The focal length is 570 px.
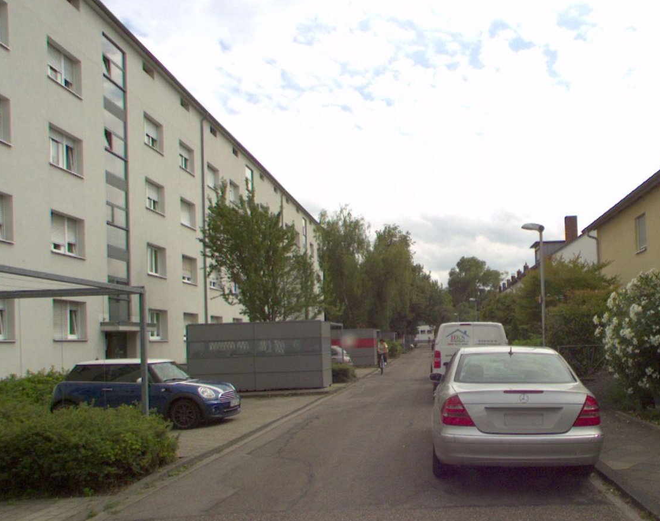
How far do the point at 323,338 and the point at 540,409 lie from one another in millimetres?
14451

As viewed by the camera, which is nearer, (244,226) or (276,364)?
(276,364)

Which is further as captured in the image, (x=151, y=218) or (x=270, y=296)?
(x=151, y=218)

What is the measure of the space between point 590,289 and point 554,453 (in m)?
12.7

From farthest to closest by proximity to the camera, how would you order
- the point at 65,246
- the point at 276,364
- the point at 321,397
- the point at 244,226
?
the point at 244,226, the point at 65,246, the point at 276,364, the point at 321,397

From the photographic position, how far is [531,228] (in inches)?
601

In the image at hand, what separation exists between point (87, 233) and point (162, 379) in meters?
11.7

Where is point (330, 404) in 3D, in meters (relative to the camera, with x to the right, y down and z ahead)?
(0.09, 3.66, 14.70)

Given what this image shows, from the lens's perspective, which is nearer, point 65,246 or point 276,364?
point 276,364

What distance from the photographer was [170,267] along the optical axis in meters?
28.5

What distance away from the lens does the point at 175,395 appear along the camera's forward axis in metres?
12.0

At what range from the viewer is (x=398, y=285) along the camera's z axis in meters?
50.3

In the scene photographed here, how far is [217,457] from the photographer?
8.26m

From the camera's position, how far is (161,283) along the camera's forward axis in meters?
27.5

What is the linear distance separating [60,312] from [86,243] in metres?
2.68

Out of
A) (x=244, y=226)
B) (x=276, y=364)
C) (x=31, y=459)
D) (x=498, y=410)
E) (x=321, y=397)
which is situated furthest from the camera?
(x=244, y=226)

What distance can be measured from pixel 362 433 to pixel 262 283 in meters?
16.1

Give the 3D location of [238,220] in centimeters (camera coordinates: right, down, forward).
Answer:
(-330, -143, 2382)

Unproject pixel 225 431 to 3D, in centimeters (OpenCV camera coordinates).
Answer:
(-187, 318, 1100)

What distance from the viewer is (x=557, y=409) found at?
201 inches

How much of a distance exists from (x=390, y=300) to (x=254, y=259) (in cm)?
2654

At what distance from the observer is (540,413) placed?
16.5 feet

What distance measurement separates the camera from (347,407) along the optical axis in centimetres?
1352
